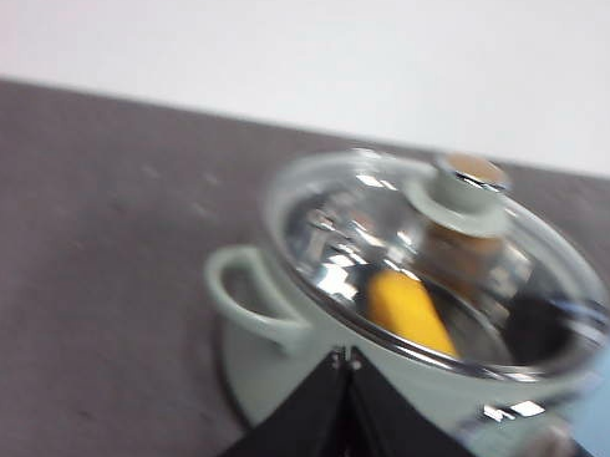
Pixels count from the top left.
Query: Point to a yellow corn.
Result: (410, 309)
